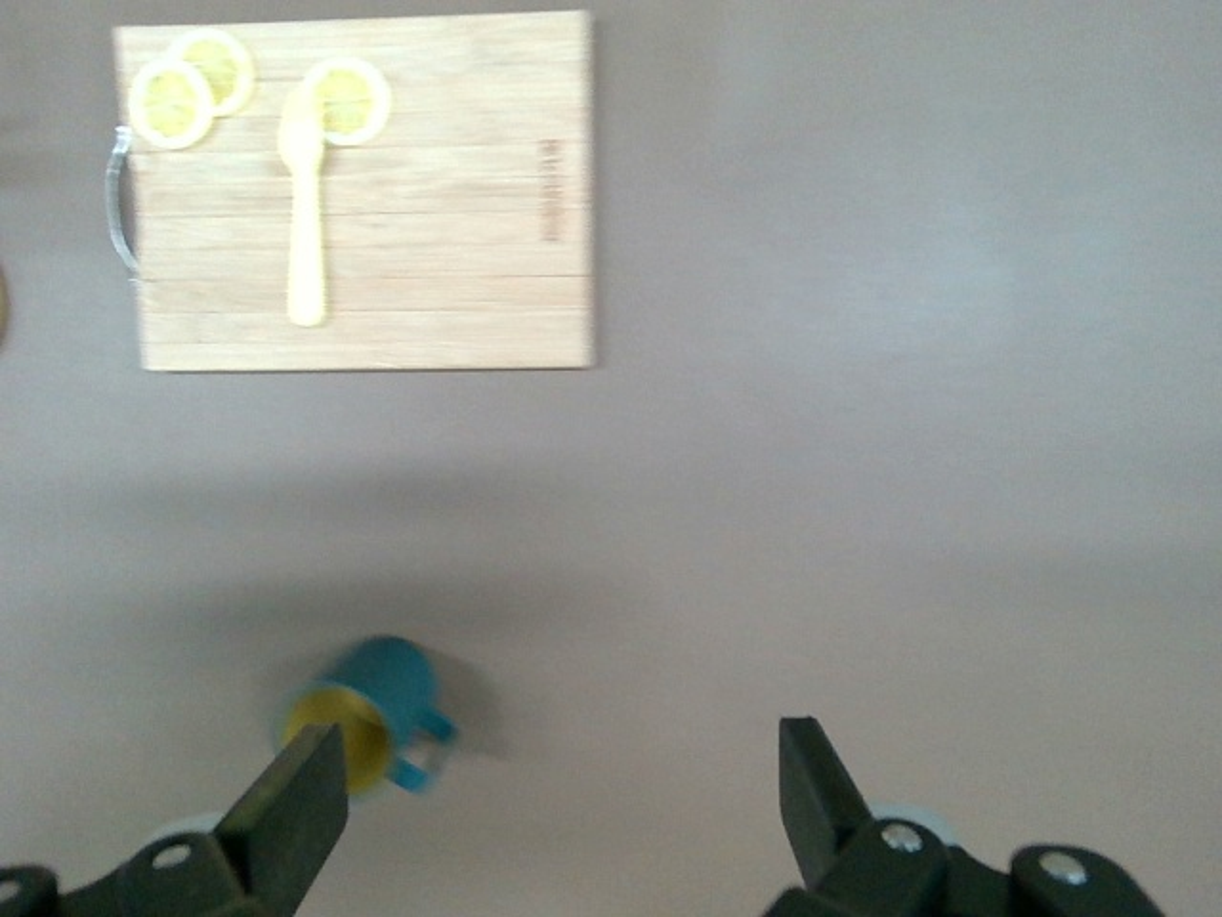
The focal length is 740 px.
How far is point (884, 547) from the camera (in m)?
0.531
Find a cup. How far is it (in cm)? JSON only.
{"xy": [379, 688], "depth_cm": 48.4}
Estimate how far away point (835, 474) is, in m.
0.527
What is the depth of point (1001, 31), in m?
0.483
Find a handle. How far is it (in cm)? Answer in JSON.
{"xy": [308, 277], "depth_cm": 51.4}
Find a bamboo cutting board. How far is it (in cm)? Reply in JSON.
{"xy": [455, 218], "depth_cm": 50.5}
